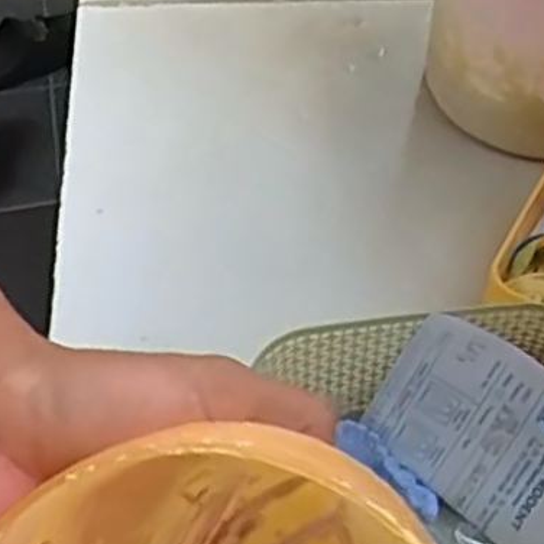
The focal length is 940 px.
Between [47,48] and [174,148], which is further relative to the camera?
[47,48]

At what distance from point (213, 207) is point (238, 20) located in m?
0.151

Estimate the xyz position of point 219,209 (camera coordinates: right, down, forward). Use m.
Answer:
(-0.042, -0.050, 0.752)

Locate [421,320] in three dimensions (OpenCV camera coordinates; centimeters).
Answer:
(7.0, 2.2, 43.4)

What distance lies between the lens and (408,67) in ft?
2.113

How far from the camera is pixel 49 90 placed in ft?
6.002

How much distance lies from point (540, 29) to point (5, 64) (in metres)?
1.571

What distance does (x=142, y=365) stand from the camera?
26.5cm

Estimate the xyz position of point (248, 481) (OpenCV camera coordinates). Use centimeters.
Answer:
(-0.7, 6.1, 28.1)

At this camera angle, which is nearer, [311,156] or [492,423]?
[492,423]

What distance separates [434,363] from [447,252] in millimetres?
252

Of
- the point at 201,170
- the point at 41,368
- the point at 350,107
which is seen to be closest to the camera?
the point at 41,368

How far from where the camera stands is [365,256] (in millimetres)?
720

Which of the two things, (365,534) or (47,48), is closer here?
(365,534)

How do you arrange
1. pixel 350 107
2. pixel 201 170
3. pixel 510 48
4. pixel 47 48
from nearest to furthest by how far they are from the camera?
pixel 510 48 < pixel 350 107 < pixel 201 170 < pixel 47 48

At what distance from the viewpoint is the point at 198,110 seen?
71.9 cm

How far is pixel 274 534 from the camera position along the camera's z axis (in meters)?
0.287

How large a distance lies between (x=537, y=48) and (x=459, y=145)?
4.65 inches

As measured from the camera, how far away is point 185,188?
758 mm

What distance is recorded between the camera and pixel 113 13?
0.689 meters

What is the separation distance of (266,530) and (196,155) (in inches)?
19.18

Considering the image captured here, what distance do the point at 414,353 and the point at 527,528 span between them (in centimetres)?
9.3

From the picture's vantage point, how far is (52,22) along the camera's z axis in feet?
6.179
